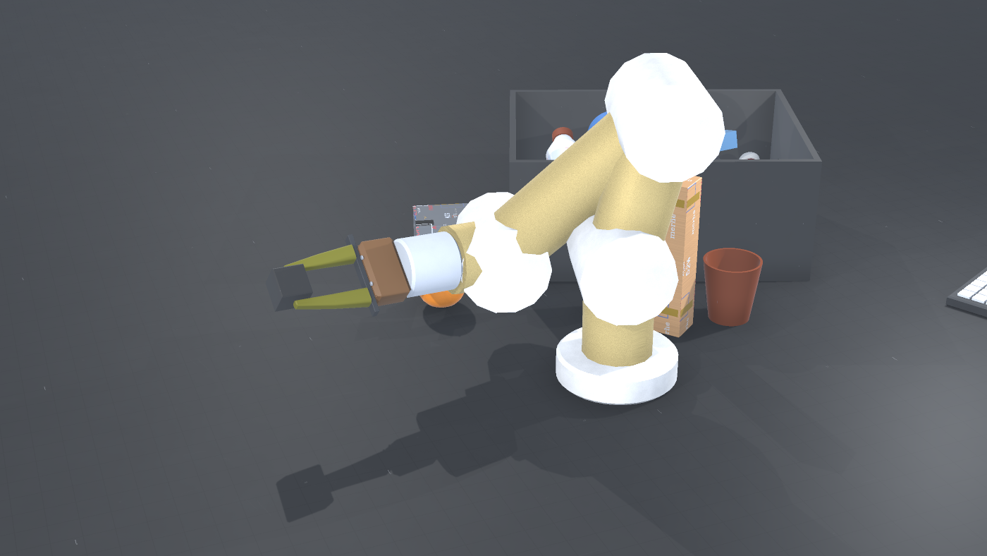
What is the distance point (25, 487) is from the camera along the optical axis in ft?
4.571

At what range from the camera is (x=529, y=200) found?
1.546 m

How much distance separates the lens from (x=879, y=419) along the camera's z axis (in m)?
1.501

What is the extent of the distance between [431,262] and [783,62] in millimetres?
1394

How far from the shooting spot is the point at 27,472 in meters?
1.419

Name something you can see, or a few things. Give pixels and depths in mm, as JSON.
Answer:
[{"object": "cup", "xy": [731, 284], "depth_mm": 1668}]

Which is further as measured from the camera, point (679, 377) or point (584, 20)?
point (584, 20)

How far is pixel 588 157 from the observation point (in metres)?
1.479

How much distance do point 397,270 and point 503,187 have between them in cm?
60.1

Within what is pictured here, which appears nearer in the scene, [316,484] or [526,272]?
[316,484]

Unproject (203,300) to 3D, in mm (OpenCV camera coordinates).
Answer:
(-379, 29, 1778)

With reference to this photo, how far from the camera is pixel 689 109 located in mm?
1395

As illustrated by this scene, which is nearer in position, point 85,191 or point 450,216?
point 450,216

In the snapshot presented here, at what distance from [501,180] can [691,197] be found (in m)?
0.592

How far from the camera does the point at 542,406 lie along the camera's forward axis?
153.0cm

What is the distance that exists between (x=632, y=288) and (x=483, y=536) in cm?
33.1

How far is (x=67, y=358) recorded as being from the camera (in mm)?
1640

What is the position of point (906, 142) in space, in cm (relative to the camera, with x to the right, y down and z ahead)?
(69.7, -22.9, 229.6)
